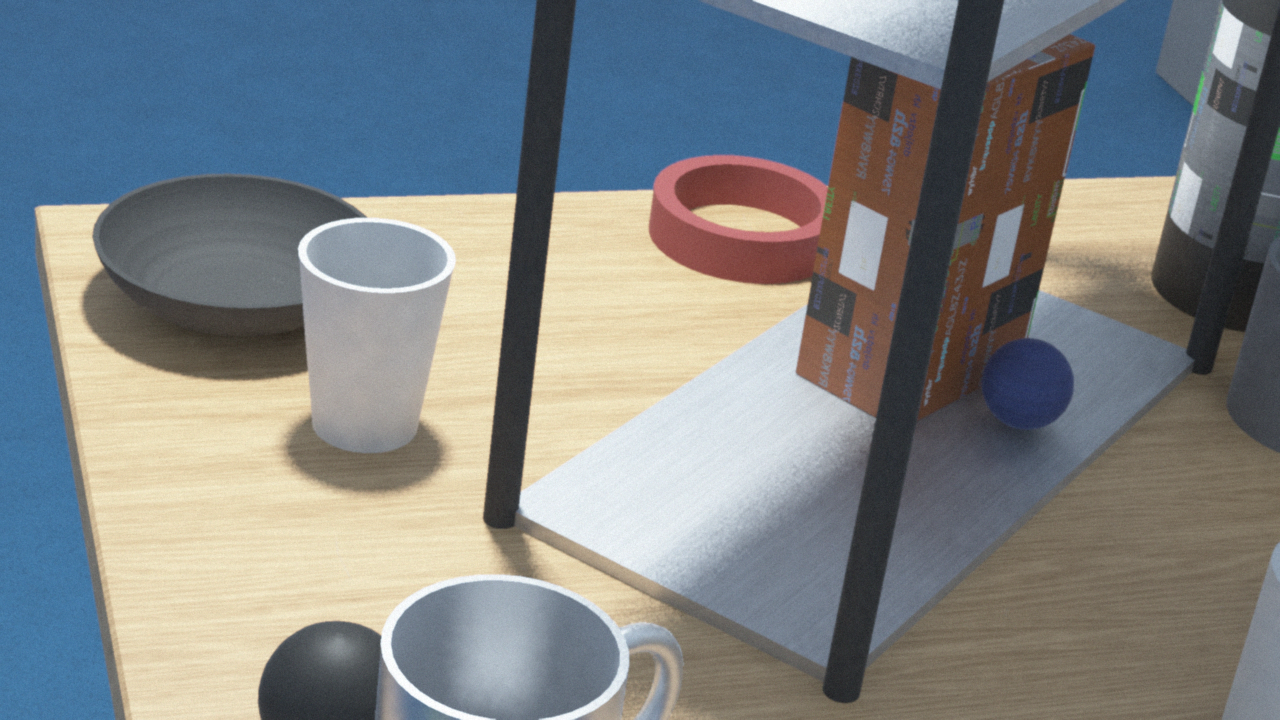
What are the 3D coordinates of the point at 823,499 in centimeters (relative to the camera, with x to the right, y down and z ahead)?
(7.8, 5.9, 102.2)

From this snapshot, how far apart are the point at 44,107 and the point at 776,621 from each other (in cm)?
189.5

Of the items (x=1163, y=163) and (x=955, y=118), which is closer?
(x=955, y=118)

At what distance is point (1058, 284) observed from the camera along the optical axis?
48.74 inches

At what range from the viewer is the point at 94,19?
287.9 cm

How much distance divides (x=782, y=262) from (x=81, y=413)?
0.361m

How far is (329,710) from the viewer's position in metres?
0.812

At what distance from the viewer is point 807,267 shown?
1.207m

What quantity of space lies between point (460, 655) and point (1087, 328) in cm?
47.4

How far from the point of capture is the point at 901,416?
2.786 feet

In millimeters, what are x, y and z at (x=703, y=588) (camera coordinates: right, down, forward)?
(25, 91, 955)

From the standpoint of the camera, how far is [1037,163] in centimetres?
106.6

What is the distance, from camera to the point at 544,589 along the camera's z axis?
80.9 centimetres

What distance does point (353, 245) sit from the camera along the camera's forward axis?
1028 millimetres

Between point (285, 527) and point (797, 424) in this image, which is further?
point (797, 424)

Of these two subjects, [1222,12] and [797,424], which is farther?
[1222,12]

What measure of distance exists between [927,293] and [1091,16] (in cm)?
12.8

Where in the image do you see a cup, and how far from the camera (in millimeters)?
(371,328), 984 millimeters
